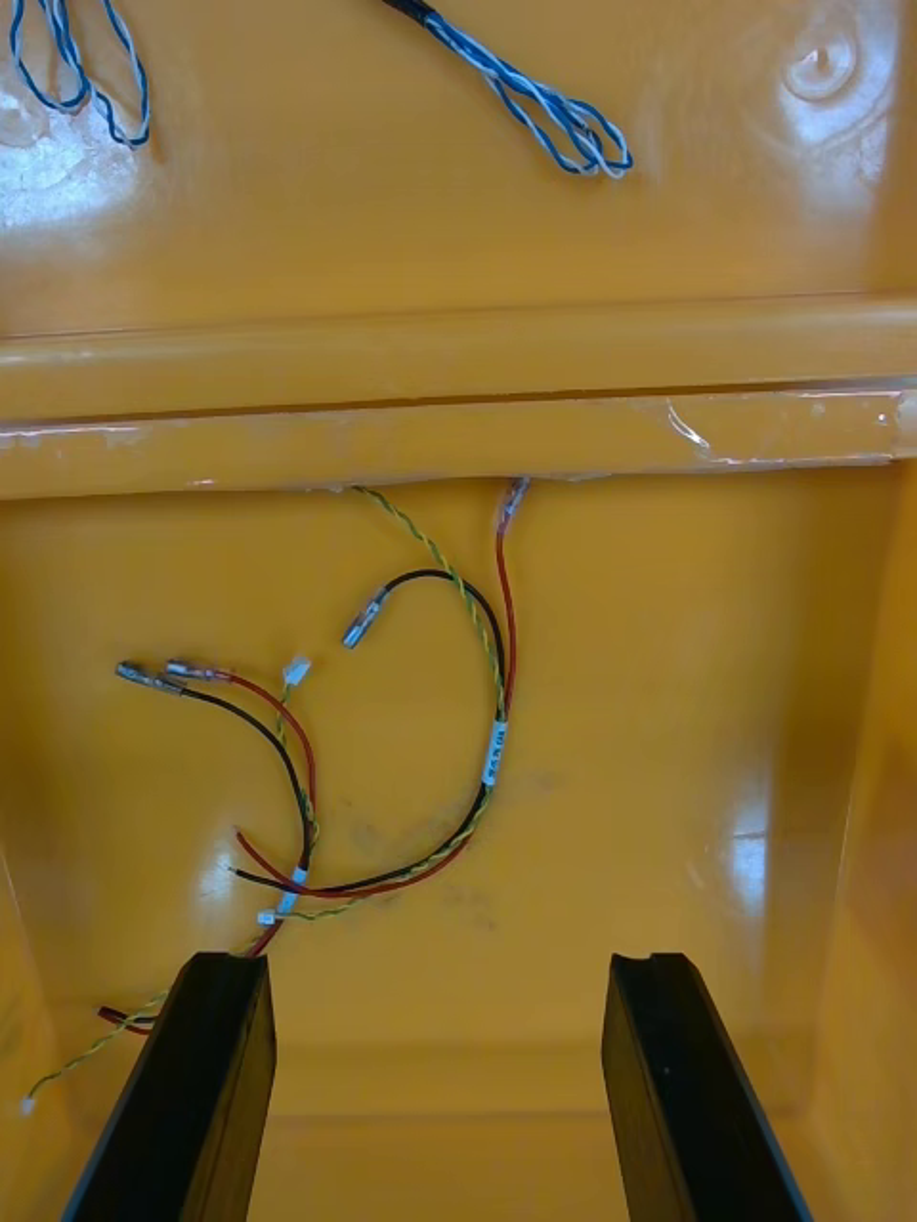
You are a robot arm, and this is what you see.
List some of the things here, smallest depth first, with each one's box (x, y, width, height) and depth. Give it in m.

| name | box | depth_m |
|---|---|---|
| blue white twisted cable | [384, 0, 250, 179] | 0.194 |
| yellow plastic bin | [0, 0, 917, 1222] | 0.205 |
| red black wire harness | [97, 479, 432, 556] | 0.247 |

